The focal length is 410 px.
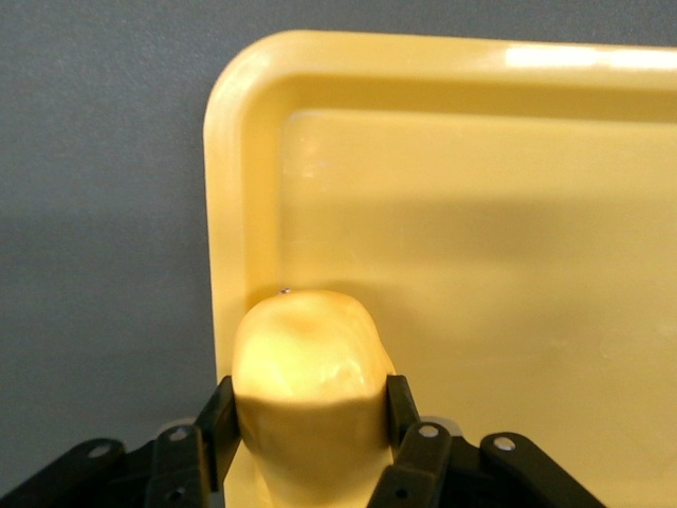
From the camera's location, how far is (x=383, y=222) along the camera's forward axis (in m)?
0.19

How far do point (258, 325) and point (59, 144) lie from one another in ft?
0.41

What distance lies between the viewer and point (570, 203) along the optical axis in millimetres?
189

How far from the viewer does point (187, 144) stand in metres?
0.18

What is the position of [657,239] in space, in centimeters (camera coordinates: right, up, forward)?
(15.1, 0.9, 19.5)

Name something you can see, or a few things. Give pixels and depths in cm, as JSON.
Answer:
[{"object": "yellow-tan potato", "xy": [308, 354], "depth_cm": 13.5}]

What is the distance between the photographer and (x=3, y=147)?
17.7cm

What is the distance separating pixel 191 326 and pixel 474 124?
0.16 meters

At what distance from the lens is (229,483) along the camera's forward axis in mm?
195

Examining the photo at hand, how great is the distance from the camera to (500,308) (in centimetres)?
20.1

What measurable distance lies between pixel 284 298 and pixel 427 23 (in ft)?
0.42

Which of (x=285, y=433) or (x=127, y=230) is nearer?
(x=285, y=433)

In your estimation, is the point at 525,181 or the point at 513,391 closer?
the point at 525,181

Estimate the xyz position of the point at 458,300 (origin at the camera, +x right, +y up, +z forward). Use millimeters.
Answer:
(56, -20, 198)

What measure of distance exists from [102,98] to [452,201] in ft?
0.52

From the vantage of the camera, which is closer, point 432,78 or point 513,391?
point 432,78

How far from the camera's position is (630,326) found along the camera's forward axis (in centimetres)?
20.6

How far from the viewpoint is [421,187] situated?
18.4 cm
